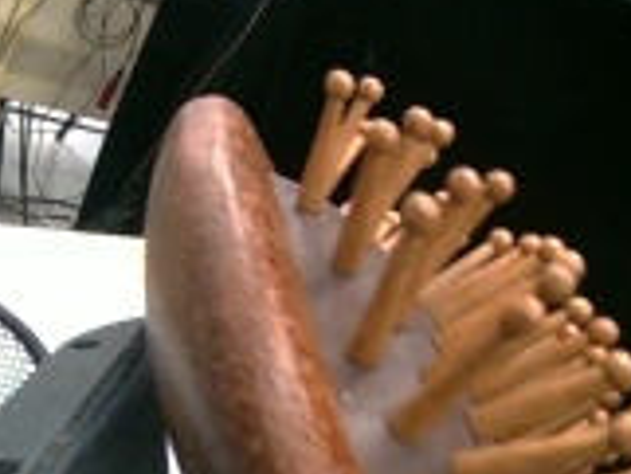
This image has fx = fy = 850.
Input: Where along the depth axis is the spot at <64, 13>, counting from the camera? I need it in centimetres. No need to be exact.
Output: 163
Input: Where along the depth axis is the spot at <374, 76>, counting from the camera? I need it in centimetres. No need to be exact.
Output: 154
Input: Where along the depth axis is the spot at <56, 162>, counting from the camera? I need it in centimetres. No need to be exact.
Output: 200
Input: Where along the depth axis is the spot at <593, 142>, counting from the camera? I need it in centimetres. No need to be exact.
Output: 127
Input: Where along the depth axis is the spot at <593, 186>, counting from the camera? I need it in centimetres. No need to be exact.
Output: 127
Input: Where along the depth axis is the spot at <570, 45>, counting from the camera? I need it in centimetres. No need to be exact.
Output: 129
